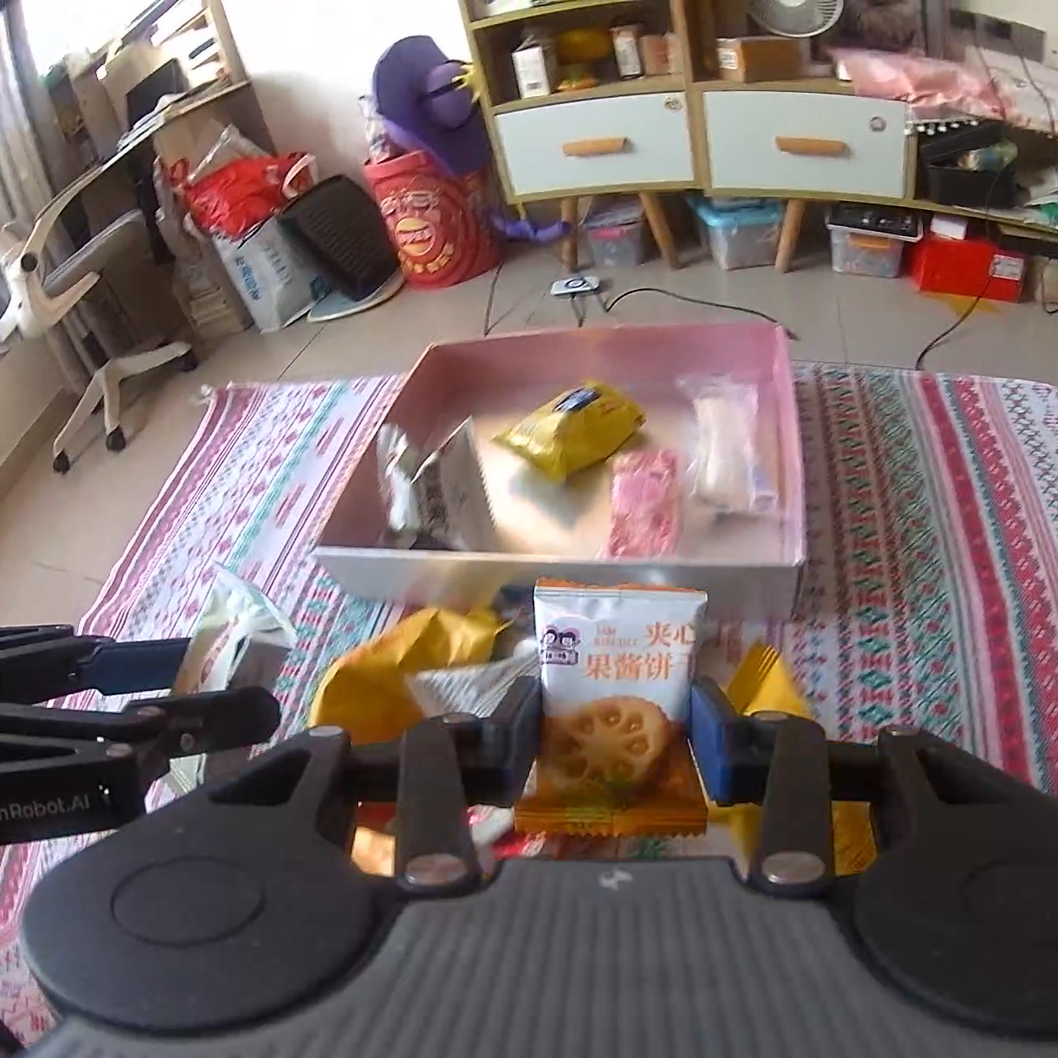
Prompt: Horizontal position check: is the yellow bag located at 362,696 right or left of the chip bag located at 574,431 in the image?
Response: left

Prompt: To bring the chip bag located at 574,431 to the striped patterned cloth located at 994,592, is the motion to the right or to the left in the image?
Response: right

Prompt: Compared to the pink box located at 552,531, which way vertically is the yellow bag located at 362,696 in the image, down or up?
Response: down

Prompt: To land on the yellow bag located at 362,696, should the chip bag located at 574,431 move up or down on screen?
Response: down

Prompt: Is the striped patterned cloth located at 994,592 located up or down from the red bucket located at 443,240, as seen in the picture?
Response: down

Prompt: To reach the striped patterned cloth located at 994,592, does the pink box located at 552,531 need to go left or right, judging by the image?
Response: right

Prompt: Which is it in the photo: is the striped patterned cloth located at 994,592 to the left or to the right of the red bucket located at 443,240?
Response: right

